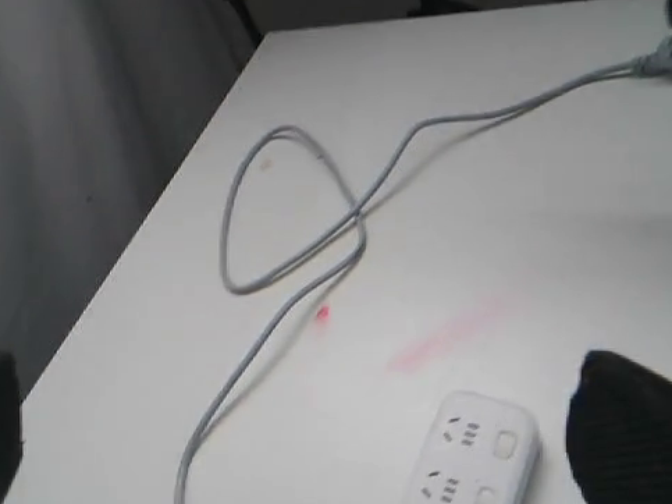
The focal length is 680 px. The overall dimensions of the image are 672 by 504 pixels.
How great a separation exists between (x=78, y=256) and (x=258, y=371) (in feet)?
1.921

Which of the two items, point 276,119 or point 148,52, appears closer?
point 276,119

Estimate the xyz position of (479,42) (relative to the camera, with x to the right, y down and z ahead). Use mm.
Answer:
(174, -256, 851)

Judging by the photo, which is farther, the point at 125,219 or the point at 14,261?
the point at 125,219

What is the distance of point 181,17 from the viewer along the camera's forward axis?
4.152ft

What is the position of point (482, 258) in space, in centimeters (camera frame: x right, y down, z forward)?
(13.3, 0.6, 63.6)

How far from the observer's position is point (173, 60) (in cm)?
125.4

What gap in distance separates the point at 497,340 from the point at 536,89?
322 millimetres

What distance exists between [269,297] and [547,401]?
0.929 feet

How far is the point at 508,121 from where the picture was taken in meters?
0.743

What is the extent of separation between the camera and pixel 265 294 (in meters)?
0.693

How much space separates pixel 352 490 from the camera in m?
0.532

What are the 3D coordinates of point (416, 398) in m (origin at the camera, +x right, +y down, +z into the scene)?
(0.065, 0.119, 0.565)

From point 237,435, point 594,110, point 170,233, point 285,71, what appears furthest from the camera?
point 285,71

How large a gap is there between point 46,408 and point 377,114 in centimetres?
49.3

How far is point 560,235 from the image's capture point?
62.6 centimetres

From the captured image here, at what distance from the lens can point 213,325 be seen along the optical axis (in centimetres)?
68.8

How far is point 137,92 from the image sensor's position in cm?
118.4

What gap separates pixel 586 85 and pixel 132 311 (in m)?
0.541

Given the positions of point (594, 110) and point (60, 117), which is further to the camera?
point (60, 117)

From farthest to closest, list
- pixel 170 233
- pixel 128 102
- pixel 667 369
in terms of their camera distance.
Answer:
pixel 128 102
pixel 170 233
pixel 667 369

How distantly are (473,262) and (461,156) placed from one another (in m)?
0.145

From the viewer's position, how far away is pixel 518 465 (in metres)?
0.477
